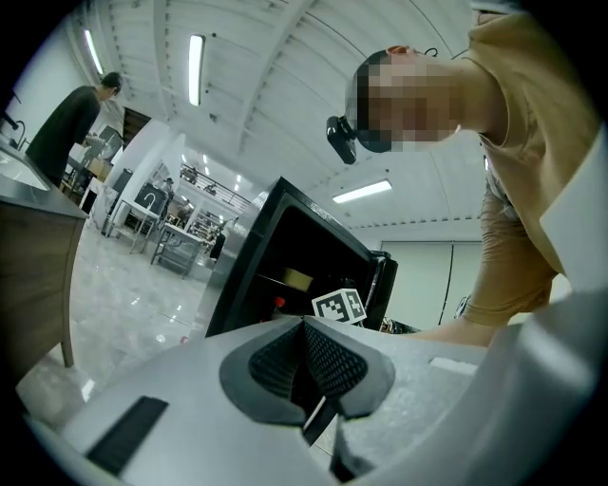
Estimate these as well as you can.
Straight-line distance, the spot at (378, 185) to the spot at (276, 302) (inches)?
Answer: Around 86.4 inches, point to point.
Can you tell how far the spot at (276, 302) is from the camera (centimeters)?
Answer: Depth: 33.9 centimeters.
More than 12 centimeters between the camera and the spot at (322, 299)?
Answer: yes
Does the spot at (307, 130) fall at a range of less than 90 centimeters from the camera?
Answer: no
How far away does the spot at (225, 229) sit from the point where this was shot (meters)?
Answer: Around 3.889 meters.
